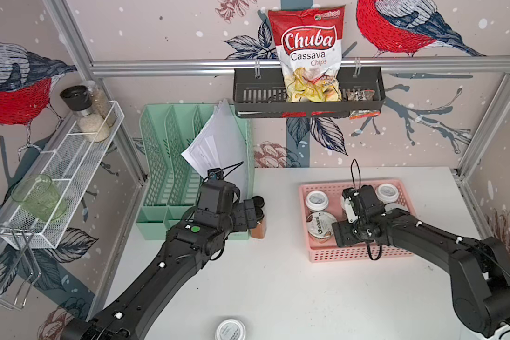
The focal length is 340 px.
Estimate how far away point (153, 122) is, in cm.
110.2
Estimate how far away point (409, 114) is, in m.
1.132
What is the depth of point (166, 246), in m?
0.569
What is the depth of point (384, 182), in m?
1.099
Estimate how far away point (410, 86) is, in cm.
105.0
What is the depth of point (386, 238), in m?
0.709
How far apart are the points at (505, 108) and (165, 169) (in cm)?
113.3
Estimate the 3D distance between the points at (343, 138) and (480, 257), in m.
0.723
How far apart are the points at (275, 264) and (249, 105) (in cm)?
46.2
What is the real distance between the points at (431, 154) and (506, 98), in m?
0.299
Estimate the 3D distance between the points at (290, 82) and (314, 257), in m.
0.486
